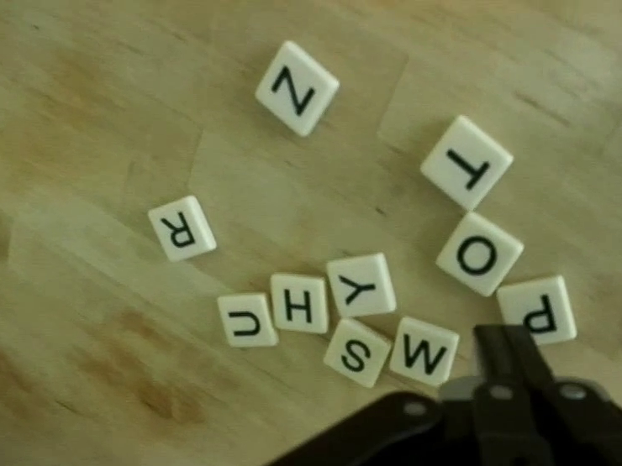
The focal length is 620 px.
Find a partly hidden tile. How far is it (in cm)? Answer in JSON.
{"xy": [533, 301], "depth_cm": 17.4}
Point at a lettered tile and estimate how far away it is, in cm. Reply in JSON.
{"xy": [297, 86], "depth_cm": 17.1}
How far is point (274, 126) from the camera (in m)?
0.18
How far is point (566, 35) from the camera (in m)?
0.15
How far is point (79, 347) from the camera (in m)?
0.24
